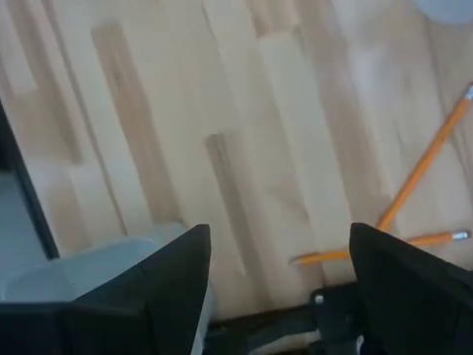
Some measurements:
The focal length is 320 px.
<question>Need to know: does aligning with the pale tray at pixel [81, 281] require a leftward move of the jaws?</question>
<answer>yes</answer>
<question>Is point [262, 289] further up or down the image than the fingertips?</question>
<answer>Point [262, 289] is further down in the image.</answer>
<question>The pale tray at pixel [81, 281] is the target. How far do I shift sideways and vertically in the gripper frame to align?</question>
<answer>Shift 9.0 in to the left and 8.3 in down.</answer>
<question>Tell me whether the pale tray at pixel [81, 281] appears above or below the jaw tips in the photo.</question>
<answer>The pale tray at pixel [81, 281] appears below the jaw tips in the photo.</answer>
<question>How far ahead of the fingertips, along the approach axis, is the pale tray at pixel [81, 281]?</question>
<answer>Looks like 9.5 in.</answer>
